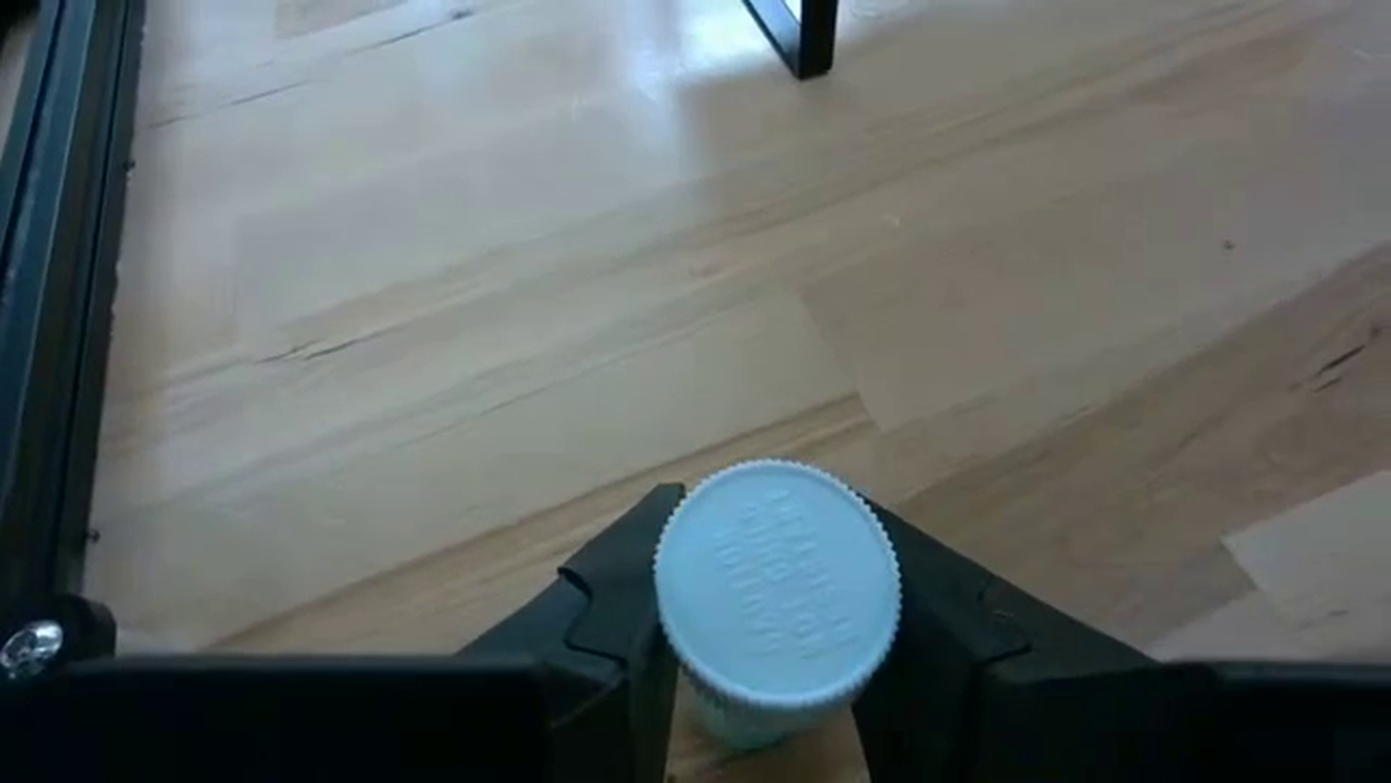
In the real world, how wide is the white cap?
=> Approx. 0.025m
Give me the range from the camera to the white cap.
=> Approx. 0.070m
